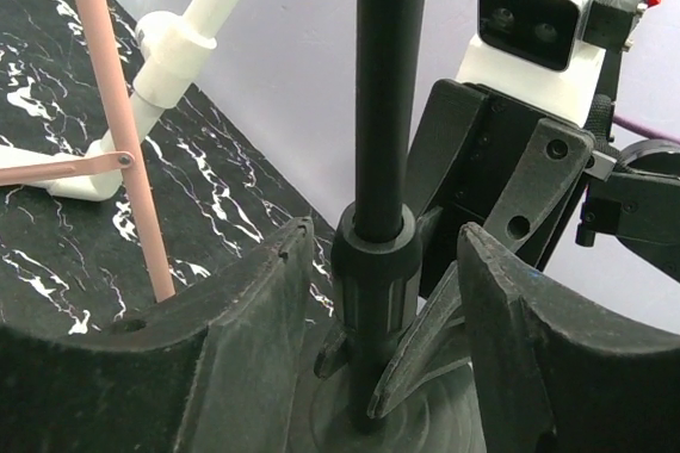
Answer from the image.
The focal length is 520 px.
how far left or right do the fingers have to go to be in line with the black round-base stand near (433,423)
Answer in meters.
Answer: Right: 0.020 m.
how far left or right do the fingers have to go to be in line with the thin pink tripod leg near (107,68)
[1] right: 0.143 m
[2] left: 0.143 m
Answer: [2]
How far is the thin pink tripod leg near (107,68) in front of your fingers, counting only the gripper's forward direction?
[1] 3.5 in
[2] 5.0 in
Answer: [2]
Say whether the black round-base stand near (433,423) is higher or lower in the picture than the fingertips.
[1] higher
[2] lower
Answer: [2]
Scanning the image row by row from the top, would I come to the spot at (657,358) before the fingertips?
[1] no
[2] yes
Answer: [1]
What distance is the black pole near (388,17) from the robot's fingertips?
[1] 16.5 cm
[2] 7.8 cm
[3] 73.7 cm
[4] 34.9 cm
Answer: [2]
